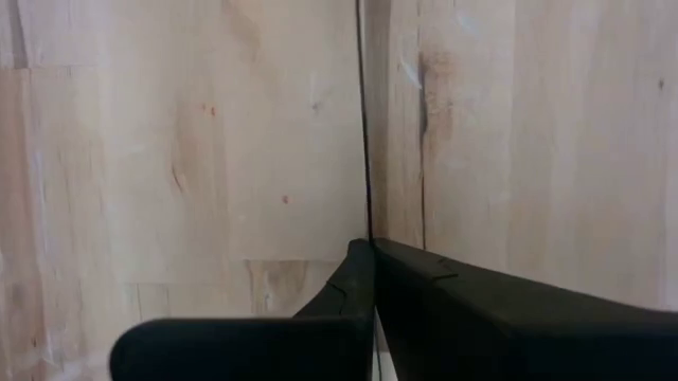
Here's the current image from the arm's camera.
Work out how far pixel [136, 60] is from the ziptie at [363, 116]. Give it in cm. Approximately 7.7 centimetres
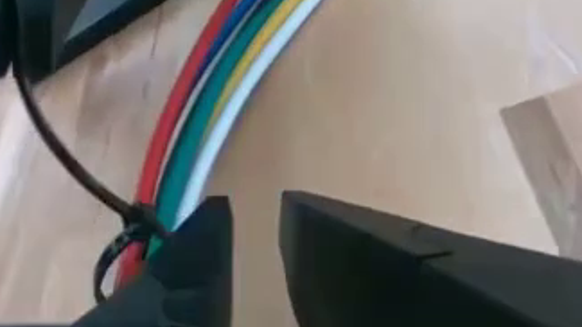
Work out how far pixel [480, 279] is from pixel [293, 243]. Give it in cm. Approximately 4.0 centimetres
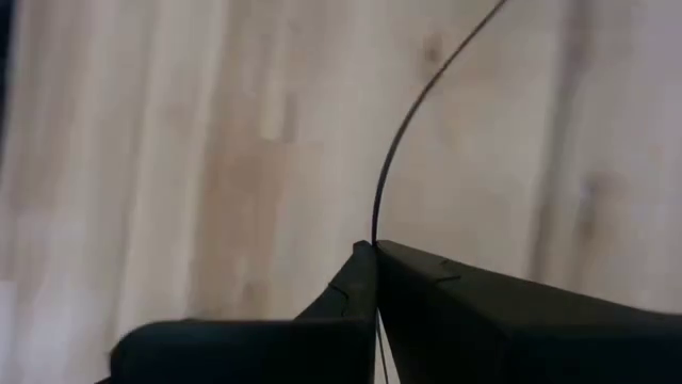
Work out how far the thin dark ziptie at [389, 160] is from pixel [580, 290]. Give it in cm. Approximately 9.1 centimetres
